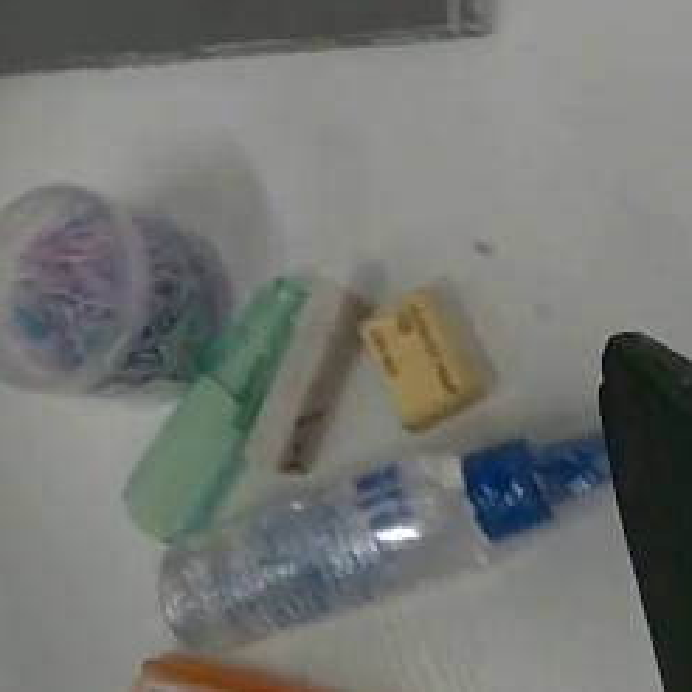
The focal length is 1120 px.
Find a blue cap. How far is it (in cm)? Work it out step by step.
Location: (516, 482)
Edge pixels: (525, 441), (551, 518)
Size in the image = √((551 - 525)² + (518 - 441)²) = 81 px
True size ≈ 1.9 cm
Depth = focal length · true size / size in the image = 1120 · 1.9 / 81 = 26.3 cm
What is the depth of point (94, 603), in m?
0.343
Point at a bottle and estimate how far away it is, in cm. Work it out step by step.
Location: (341, 544)
Edge pixels: (365, 470), (403, 588)
Size in the image = √((403 - 365)² + (588 - 470)²) = 124 px
True size ≈ 3.1 cm
Depth = focal length · true size / size in the image = 1120 · 3.1 / 124 = 28.0 cm
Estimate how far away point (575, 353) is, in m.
0.293
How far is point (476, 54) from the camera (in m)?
0.324
